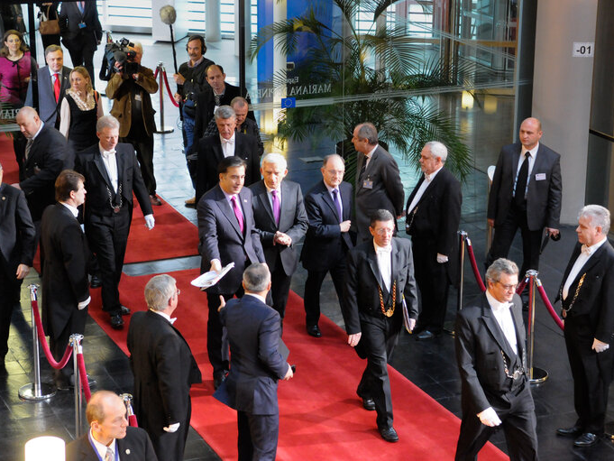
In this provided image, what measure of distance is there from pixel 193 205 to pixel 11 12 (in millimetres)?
3282

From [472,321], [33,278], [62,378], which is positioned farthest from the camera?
[33,278]

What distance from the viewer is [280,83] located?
11334 mm

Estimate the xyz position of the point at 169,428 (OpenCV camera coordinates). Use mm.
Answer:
(-816, 1176, 6136)

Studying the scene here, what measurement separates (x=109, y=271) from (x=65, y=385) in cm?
128

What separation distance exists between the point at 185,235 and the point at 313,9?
9.32 ft

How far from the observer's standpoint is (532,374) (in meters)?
8.26

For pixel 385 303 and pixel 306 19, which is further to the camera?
pixel 306 19

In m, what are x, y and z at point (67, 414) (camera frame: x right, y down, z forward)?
(-1.78, 1.36, 7.63)

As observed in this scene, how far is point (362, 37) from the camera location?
1125 cm

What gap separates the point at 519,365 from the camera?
6234 millimetres

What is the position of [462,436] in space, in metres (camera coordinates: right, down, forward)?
(0.96, 1.28, 6.40)

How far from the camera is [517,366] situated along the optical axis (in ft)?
20.4

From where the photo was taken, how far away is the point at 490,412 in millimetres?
6018

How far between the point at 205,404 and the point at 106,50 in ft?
17.5

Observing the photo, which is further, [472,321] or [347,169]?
[347,169]

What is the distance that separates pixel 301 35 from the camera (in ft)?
36.7

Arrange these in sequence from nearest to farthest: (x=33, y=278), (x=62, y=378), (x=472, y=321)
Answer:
(x=472, y=321)
(x=62, y=378)
(x=33, y=278)

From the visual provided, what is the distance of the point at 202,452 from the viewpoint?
7070 mm

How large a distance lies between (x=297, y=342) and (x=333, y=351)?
351 mm

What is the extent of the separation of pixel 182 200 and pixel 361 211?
13.2 ft

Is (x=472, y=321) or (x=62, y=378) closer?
(x=472, y=321)

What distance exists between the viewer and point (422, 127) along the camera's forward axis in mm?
11515
